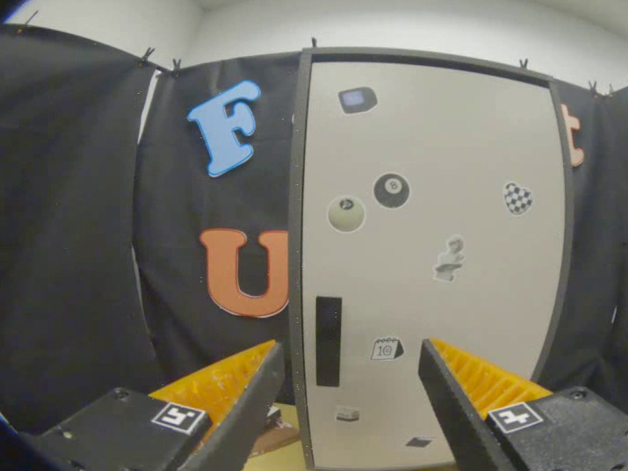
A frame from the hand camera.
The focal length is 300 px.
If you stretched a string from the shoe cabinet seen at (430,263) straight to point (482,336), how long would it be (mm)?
Approximately 134 mm.

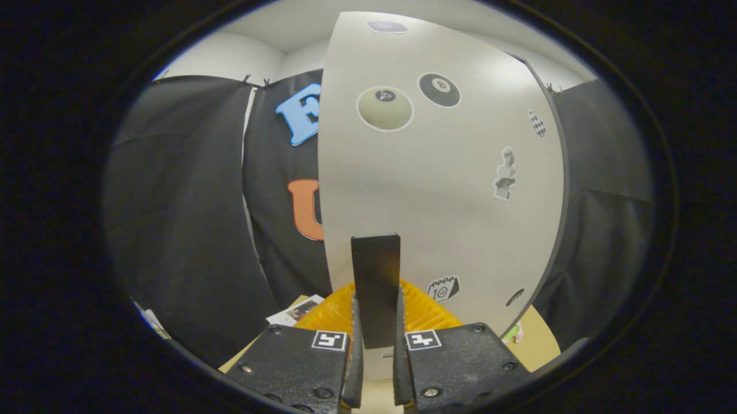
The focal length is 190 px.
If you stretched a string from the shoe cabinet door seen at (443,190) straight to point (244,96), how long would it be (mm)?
Approximately 1198 mm.

